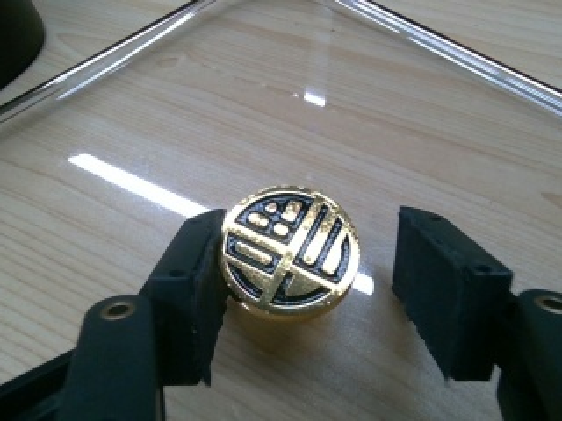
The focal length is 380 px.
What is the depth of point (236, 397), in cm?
9.7
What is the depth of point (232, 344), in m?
0.104
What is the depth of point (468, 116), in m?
0.148
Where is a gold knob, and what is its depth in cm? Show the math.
Location: (290, 258)
Edge pixels: (222, 252), (359, 252)
Apparent span = 359 - 222 = 137 px
True span ≈ 3.0 cm
Distance = focal length * true span / apparent span = 380 * 3.0 / 137 = 8.3 cm
